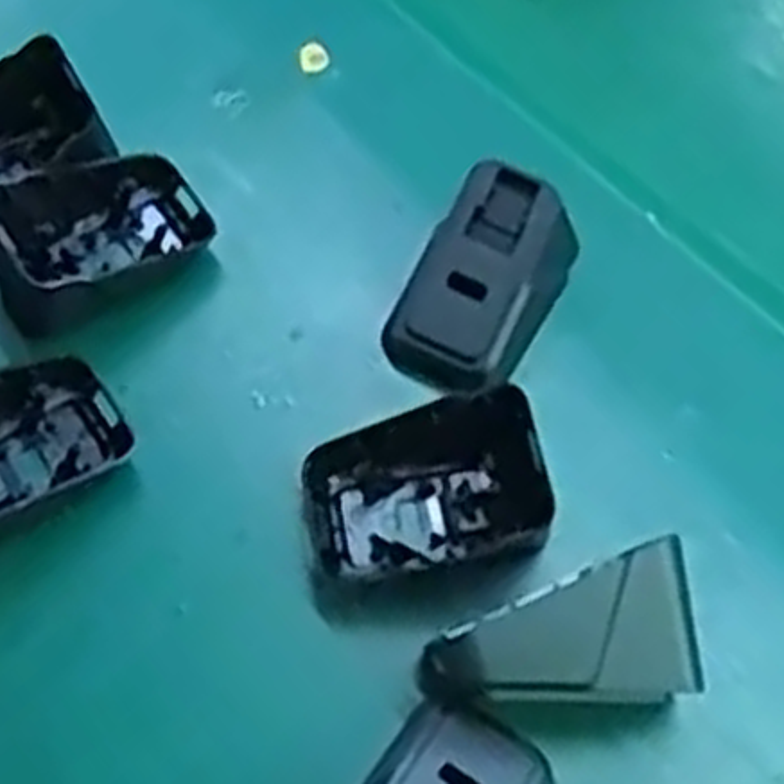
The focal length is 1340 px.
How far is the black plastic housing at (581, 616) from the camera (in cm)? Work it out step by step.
Opposite edges: (423, 679), (691, 605)
Actual span: about 7.2 cm
Span in pixels = sqrt((691 - 423)^2 + (679 - 605)^2) = 278 px
Distance from the camera = focal length * actual span / span in pixels = 1340 * 7.2 / 278 = 34.7 cm
